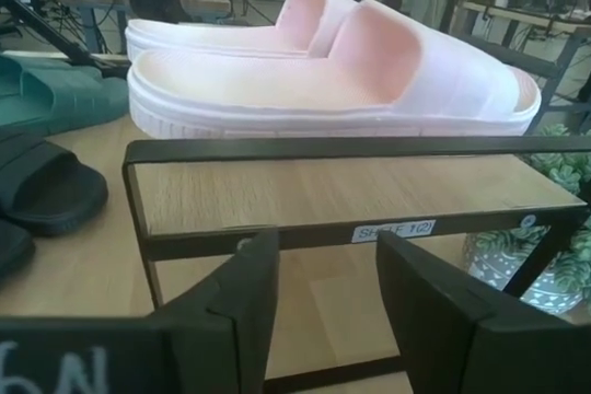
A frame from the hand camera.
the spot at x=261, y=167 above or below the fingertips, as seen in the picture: Above.
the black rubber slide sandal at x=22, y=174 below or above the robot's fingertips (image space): Above.
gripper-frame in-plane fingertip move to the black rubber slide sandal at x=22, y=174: Left: 24.8 cm, then down: 3.6 cm.
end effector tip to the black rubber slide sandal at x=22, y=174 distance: 32.1 cm.
